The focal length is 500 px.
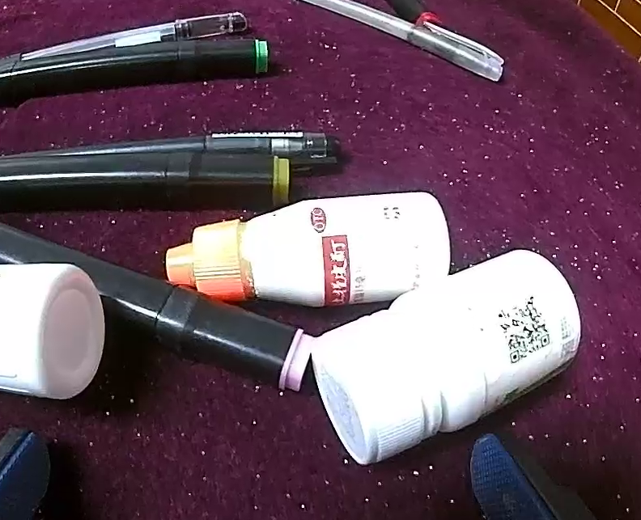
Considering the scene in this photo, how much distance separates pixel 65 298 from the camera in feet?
0.293

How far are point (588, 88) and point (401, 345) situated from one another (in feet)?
0.622

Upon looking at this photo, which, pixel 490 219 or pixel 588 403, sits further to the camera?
pixel 490 219

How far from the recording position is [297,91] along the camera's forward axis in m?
0.192

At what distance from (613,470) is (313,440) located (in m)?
0.087

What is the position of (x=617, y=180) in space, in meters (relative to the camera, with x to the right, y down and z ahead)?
(0.125, -0.034, 0.180)

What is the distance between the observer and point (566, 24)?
22.9cm

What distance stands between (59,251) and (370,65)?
155 millimetres

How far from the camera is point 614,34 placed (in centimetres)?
73.3

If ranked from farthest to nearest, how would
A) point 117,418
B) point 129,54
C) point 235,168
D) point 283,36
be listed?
1. point 283,36
2. point 129,54
3. point 235,168
4. point 117,418

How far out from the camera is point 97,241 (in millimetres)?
139

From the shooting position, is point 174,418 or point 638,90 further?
point 638,90

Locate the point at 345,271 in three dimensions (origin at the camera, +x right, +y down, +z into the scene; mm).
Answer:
(6, 3, 115)

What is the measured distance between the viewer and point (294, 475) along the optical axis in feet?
0.348

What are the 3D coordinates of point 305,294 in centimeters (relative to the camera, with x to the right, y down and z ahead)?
(-0.4, 0.8, 11.9)

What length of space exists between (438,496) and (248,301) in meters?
0.069

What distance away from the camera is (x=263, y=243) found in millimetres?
119

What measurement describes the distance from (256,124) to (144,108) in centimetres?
4.5

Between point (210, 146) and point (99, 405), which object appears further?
point (210, 146)

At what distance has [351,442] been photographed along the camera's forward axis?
0.342 feet

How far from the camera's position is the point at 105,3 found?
0.782ft

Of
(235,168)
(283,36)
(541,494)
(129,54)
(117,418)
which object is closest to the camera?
(541,494)

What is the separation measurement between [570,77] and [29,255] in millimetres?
244
